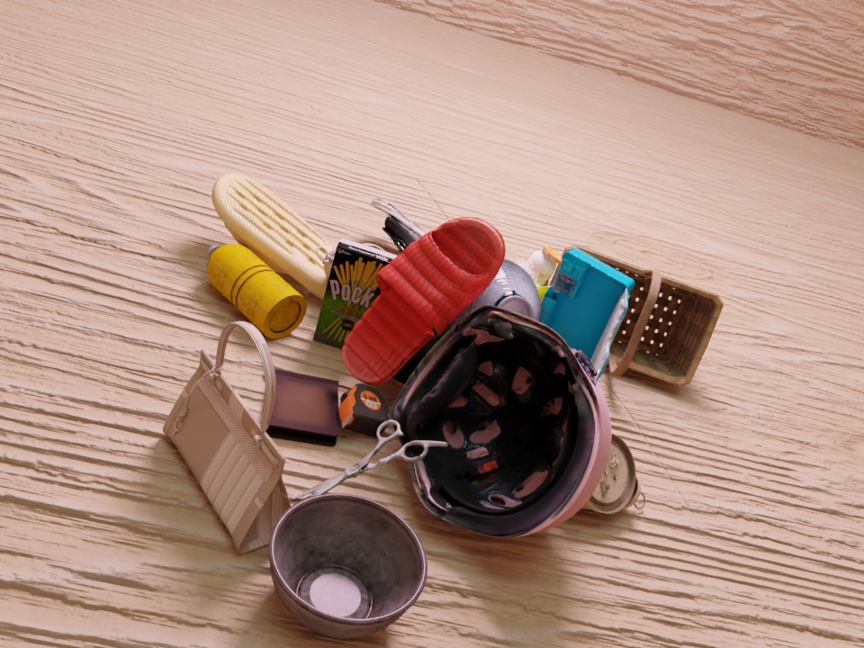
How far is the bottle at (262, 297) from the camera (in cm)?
110.2
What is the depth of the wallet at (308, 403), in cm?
97.6
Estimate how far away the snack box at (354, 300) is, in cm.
107.0
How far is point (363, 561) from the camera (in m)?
0.72
